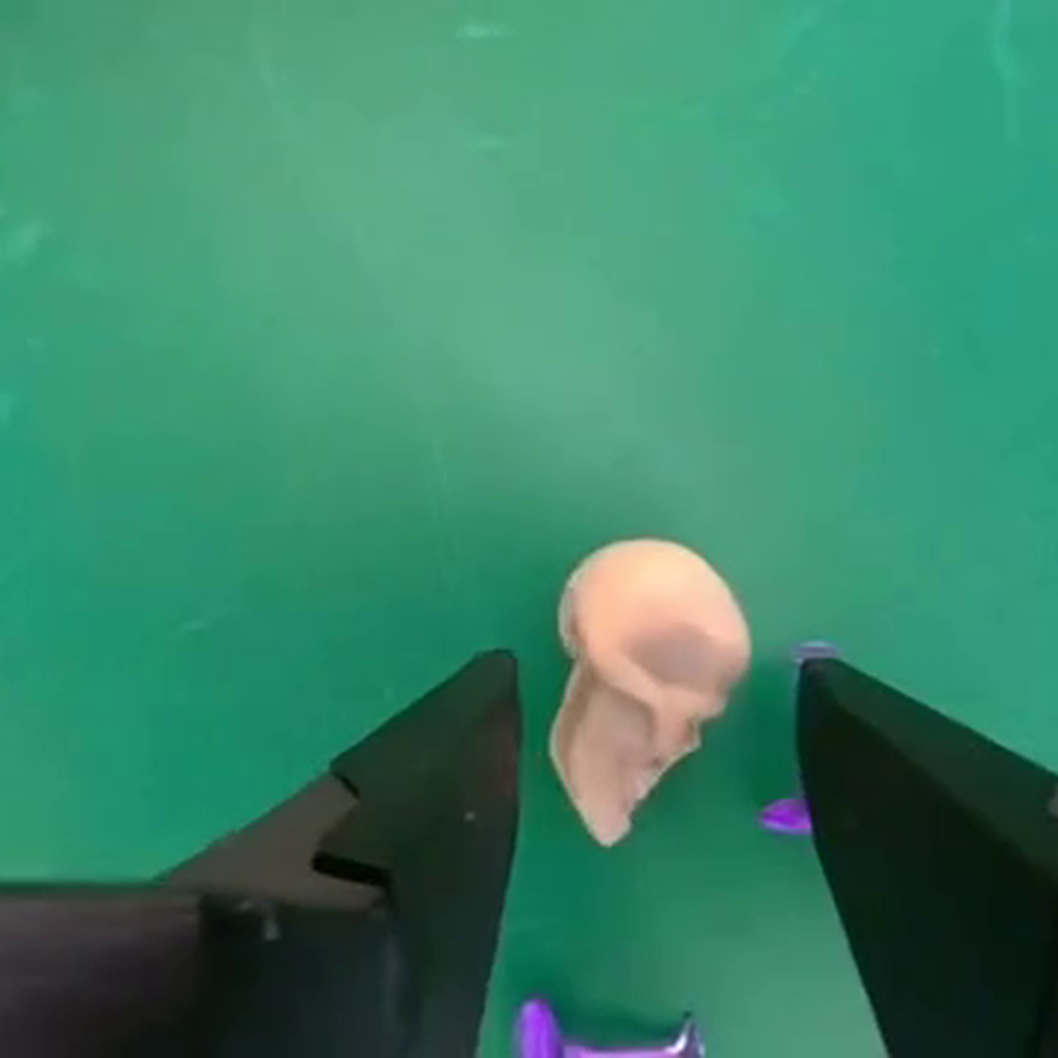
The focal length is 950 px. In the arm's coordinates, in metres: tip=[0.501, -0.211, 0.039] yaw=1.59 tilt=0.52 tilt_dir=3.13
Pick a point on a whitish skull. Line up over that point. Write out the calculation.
Whitish skull: at (645, 706)
Spot straight below the gripper: (659, 695)
Gap right in the image ≈ -0.002 m
Gap up in the image ≈ -0.002 m
Image right, in the arm's axes = (cos(yaw), sin(yaw)) = (cos(1.59), sin(1.59)) = (-0.019, 1.000)
Image up, in the arm's axes = (-sin(yaw), cos(yaw)) = (-1.000, -0.019)
Move = gap right × image right + gap up × image up = -0.002 × (-0.019, 1.000) + (-0.002) × (-1.000, -0.019) = (0.002, -0.002) m
Target = tip + move = (0.501, -0.211) + (0.002, -0.002) = (0.503, -0.213) m
Distance to move = √(0.002² + (-0.002)²) = 0.003 m
Already lined up (within 0.02 m)? 0.003 < 0.02, so yes
